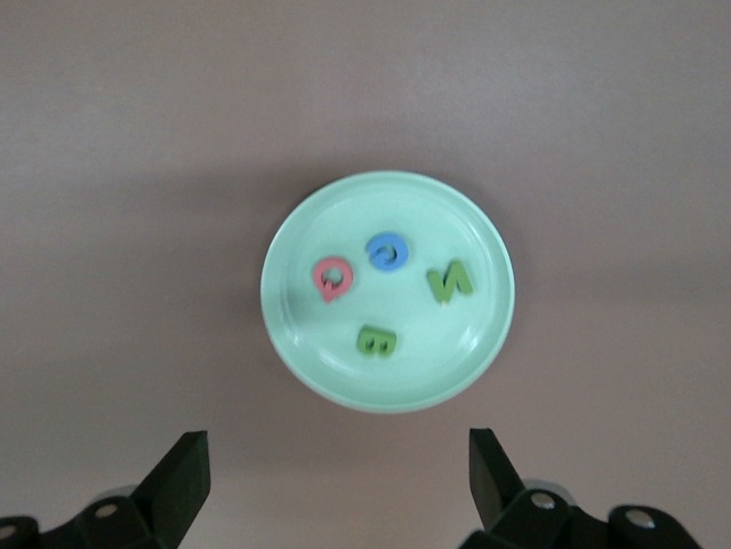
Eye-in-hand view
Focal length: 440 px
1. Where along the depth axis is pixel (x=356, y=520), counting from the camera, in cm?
Its depth is about 44.2 cm.
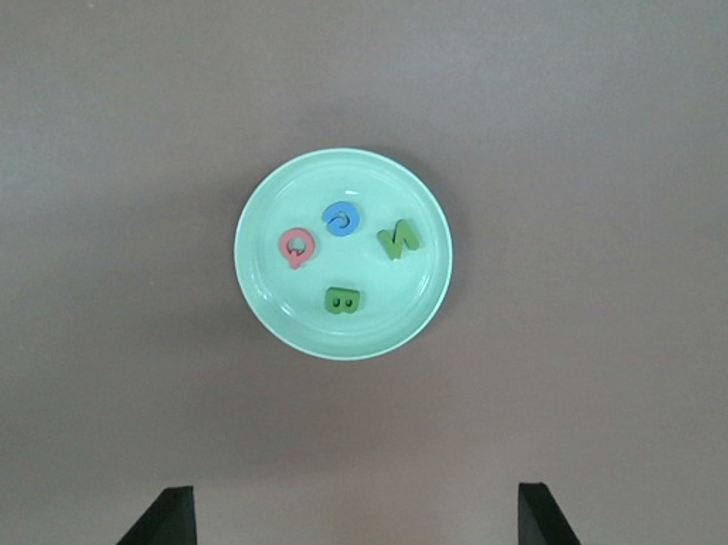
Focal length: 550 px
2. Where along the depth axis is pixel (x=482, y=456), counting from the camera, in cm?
Its depth is about 57.7 cm.
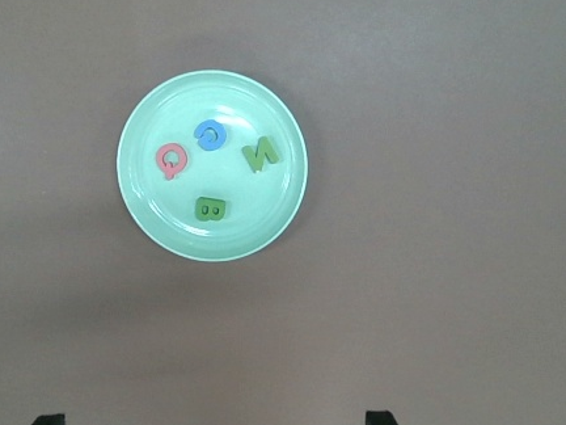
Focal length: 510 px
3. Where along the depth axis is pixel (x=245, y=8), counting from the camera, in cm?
Its depth is about 52.2 cm.
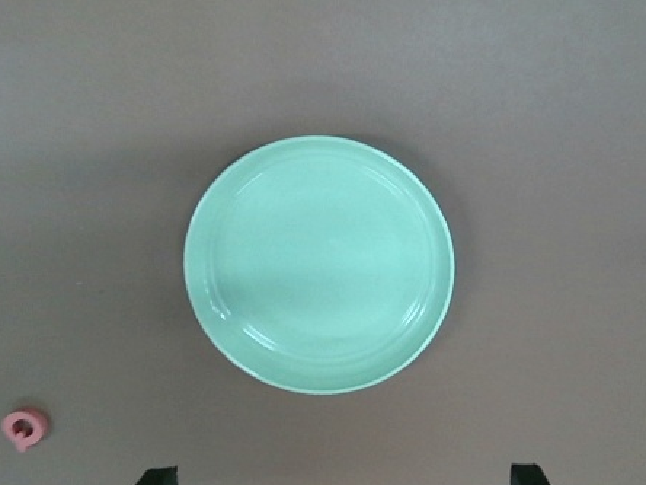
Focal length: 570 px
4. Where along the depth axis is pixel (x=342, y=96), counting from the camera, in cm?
Its depth is about 40.9 cm.
